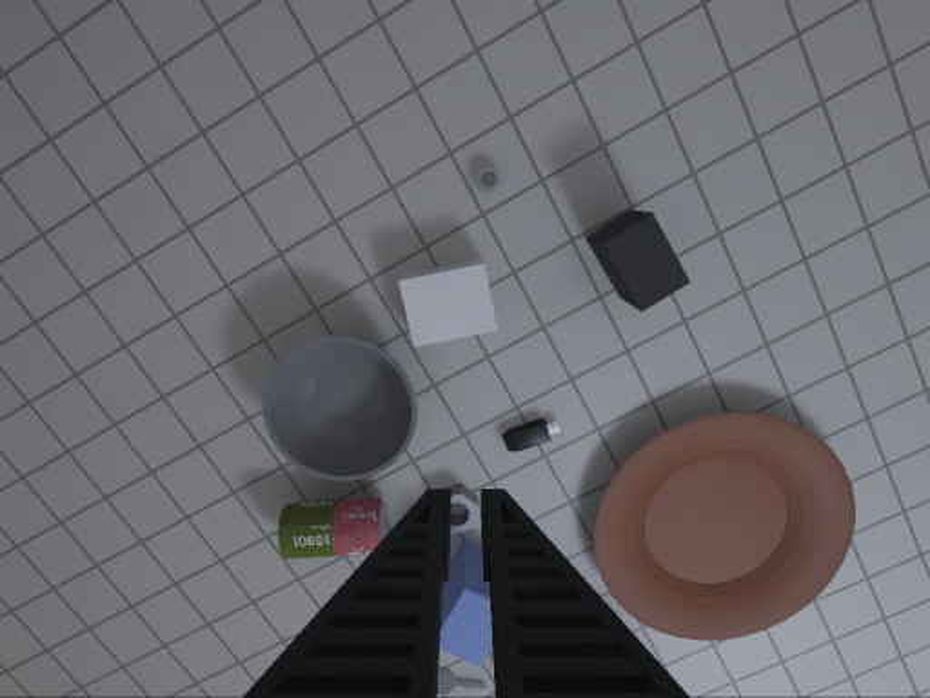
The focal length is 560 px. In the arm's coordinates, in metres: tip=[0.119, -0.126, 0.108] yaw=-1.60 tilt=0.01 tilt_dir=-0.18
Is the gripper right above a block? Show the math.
Block: at (447, 302)
Going straight down, the gripper lands at: (465, 329)
Error right in the picture: about -0.009 m
Error up in the picture: about 0.015 m
Picture right, in the arm's axes = (cos(yaw), sin(yaw)) = (cos(-1.60), sin(-1.60)) = (-0.029, -1.000)
Picture up, in the arm's axes = (-sin(yaw), cos(yaw)) = (1.000, -0.029)
Move = error right * picture right + error up * picture up = -0.009 * (-0.029, -1.000) + 0.015 * (1.000, -0.029) = (0.015, 0.009) m
Target = tip + move = (0.119, -0.126) + (0.015, 0.009) = (0.134, -0.117) m
Length of the move = sqrt(0.015^2 + 0.009^2) = 0.017 m
Lined up (within 0.02 m)? 0.017 < 0.02, so yes
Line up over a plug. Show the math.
Plug: at (529, 435)
Going straight down, the gripper lands at: (465, 329)
Error right in the picture: about 0.039 m
Error up in the picture: about -0.070 m
Picture right, in the arm's axes = (cos(yaw), sin(yaw)) = (cos(-1.60), sin(-1.60)) = (-0.029, -1.000)
Picture up, in the arm's axes = (-sin(yaw), cos(yaw)) = (1.000, -0.029)
Move = error right * picture right + error up * picture up = 0.039 * (-0.029, -1.000) + (-0.070) * (1.000, -0.029) = (-0.071, -0.037) m
Target = tip + move = (0.119, -0.126) + (-0.071, -0.037) = (0.048, -0.163) m
Length of the move = sqrt((-0.071)^2 + (-0.037)^2) = 0.080 m
Lined up before moving (within 0.02 m)? 0.080 >= 0.02, so no
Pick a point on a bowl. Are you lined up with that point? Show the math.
Bowl: at (340, 408)
Going straight down, the gripper lands at: (465, 329)
Error right in the picture: about -0.075 m
Error up in the picture: about -0.054 m
Picture right, in the arm's axes = (cos(yaw), sin(yaw)) = (cos(-1.60), sin(-1.60)) = (-0.029, -1.000)
Picture up, in the arm's axes = (-sin(yaw), cos(yaw)) = (1.000, -0.029)
Move = error right * picture right + error up * picture up = -0.075 * (-0.029, -1.000) + (-0.054) * (1.000, -0.029) = (-0.052, 0.077) m
Target = tip + move = (0.119, -0.126) + (-0.052, 0.077) = (0.067, -0.049) m
Length of the move = sqrt((-0.052)^2 + 0.077^2) = 0.093 m
Lined up (within 0.02 m)? 0.093 >= 0.02, so no
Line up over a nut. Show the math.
Nut: at (494, 173)
Going straight down, the gripper lands at: (465, 329)
Error right in the picture: about 0.017 m
Error up in the picture: about 0.083 m
Picture right, in the arm's axes = (cos(yaw), sin(yaw)) = (cos(-1.60), sin(-1.60)) = (-0.029, -1.000)
Picture up, in the arm's axes = (-sin(yaw), cos(yaw)) = (1.000, -0.029)
Move = error right * picture right + error up * picture up = 0.017 * (-0.029, -1.000) + 0.083 * (1.000, -0.029) = (0.083, -0.019) m
Target = tip + move = (0.119, -0.126) + (0.083, -0.019) = (0.202, -0.145) m
Length of the move = sqrt(0.083^2 + (-0.019)^2) = 0.085 m
Lined up before moving (within 0.02 m)? 0.085 >= 0.02, so no
